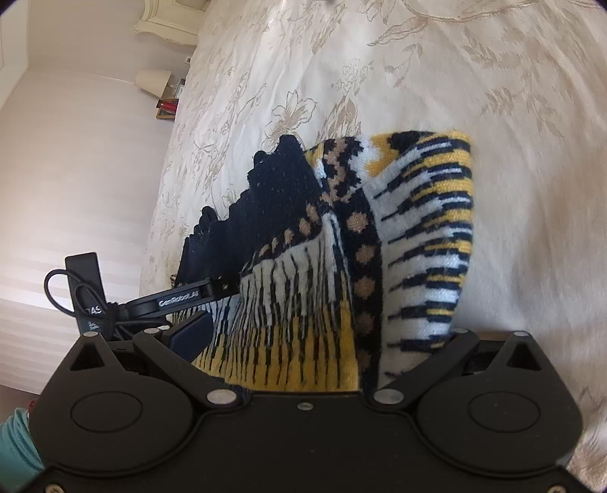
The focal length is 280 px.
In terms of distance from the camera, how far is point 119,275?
1.34 metres

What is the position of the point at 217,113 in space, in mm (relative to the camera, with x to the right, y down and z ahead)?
(-144, -221, 406)

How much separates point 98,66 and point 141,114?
54.8 cm

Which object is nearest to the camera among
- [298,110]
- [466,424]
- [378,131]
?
[466,424]

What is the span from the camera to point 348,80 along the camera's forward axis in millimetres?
142

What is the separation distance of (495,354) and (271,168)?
186mm

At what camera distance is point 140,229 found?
1.46 meters

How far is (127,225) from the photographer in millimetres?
1415

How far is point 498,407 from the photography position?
0.04 metres

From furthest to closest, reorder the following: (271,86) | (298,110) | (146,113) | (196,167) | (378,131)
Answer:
(146,113) > (196,167) > (271,86) > (298,110) > (378,131)

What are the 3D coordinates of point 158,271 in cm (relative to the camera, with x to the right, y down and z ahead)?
(-34.2, 5.0, 59.1)

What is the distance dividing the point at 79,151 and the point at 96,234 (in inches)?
21.87

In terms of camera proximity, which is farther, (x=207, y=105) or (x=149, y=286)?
(x=149, y=286)

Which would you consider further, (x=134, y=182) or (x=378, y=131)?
(x=134, y=182)

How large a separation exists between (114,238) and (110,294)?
322mm

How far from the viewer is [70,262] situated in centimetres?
18.3

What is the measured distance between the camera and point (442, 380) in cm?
6.3

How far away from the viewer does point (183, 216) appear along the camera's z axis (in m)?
0.45

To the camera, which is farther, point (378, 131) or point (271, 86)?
point (271, 86)

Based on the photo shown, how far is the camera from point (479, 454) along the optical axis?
0.112 ft

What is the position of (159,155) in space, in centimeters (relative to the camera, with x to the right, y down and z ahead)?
(-96.2, -61.8, 160.0)

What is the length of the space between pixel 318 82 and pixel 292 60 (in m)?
0.07

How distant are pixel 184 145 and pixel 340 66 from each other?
0.59 meters
